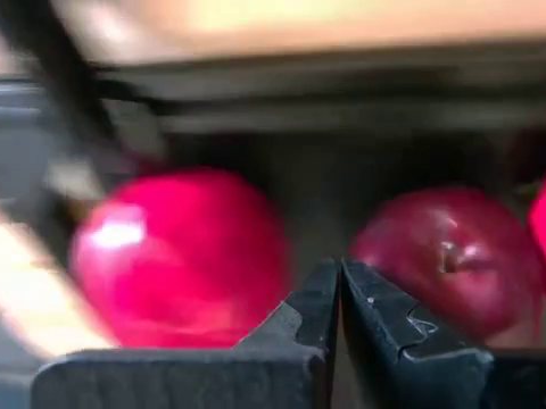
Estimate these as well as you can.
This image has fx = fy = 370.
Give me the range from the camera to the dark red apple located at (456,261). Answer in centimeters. Estimated at 9.2cm.
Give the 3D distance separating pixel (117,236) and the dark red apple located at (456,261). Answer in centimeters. Around 9.7cm.
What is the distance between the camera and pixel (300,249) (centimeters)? Estimated at 17.2cm.
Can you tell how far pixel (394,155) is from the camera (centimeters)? Close to 12.7cm.
